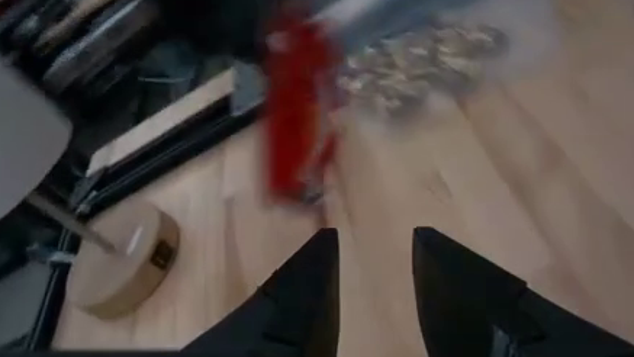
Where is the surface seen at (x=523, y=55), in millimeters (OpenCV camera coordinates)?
(202, -120, 452)

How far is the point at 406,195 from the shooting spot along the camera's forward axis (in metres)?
0.419

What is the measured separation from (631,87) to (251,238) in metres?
0.369

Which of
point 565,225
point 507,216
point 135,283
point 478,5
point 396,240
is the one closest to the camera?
point 565,225

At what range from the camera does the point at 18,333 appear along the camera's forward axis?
2174mm

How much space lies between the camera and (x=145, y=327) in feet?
1.597

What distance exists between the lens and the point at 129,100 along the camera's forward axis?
22.4 centimetres

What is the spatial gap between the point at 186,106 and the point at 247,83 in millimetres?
141

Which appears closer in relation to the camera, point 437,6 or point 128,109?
point 128,109

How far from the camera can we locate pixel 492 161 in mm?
394

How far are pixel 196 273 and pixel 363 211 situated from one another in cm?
19.5

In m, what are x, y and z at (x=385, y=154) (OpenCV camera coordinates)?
(0.068, -0.024, 0.467)

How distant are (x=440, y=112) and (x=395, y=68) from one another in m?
0.104

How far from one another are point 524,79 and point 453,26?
0.138m

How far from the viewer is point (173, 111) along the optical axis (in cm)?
76.4

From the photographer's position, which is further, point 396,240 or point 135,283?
point 135,283

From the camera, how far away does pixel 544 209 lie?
13.53 inches

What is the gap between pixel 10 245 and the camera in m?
2.488

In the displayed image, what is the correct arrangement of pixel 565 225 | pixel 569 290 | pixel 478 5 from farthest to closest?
pixel 478 5, pixel 565 225, pixel 569 290

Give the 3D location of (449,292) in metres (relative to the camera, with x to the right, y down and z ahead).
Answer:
(0.022, 0.019, 0.080)

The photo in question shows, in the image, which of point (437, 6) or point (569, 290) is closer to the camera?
point (569, 290)

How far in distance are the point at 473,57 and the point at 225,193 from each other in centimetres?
31.8

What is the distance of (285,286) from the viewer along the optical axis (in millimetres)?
75
